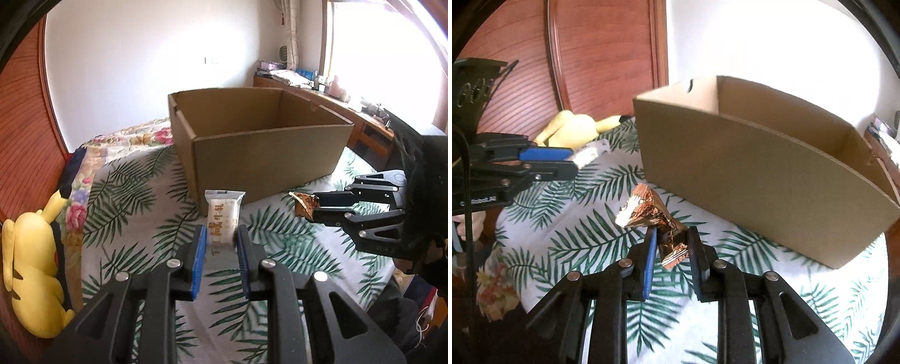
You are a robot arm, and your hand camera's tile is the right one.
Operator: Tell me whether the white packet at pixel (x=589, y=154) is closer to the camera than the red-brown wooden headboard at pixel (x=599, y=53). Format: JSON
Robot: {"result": true}
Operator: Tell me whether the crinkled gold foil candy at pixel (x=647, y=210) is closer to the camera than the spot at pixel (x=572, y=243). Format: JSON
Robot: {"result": true}
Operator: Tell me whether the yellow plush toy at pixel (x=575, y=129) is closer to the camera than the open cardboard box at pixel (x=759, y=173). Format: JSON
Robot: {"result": false}
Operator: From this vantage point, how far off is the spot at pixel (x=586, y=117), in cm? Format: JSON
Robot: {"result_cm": 60.1}
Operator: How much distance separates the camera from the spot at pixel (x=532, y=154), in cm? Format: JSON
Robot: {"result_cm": 12.5}
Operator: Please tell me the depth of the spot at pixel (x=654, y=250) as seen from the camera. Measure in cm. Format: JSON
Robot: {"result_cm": 9.7}
